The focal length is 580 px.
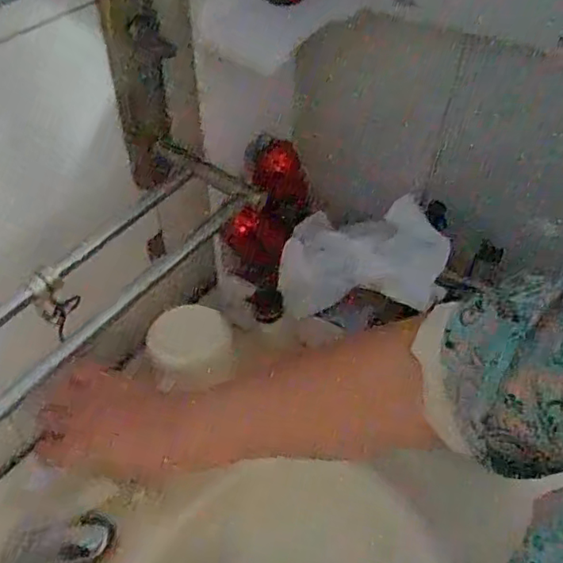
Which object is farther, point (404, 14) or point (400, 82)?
point (400, 82)

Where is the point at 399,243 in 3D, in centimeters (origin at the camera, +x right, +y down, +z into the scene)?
(10.9, -3.6, 54.0)

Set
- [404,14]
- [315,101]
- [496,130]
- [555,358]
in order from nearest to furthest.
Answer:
[555,358] < [404,14] < [496,130] < [315,101]

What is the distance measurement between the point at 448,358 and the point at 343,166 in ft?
0.787

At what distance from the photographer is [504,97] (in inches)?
16.57

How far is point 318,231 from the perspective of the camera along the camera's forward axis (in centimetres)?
55.2

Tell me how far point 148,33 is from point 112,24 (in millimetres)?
28

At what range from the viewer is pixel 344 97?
48.2 cm

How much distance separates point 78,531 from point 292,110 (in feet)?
1.275

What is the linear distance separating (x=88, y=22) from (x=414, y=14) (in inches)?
8.88

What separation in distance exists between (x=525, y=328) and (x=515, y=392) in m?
0.034

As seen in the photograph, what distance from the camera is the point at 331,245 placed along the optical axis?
55.4cm

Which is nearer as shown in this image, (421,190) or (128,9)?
(128,9)

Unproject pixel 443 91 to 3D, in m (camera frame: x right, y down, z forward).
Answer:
(0.126, -0.147, 0.451)

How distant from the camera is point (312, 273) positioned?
1.844ft

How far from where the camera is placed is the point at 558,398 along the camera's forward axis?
0.960 ft

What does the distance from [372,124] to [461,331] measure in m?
0.221

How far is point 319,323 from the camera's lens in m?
0.570

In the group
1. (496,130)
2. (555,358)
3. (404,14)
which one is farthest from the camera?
(496,130)

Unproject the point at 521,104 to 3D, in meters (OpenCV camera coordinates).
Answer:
(0.174, -0.128, 0.423)

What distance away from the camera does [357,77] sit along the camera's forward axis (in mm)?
462

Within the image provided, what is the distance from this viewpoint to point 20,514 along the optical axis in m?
0.499

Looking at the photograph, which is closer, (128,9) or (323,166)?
(128,9)
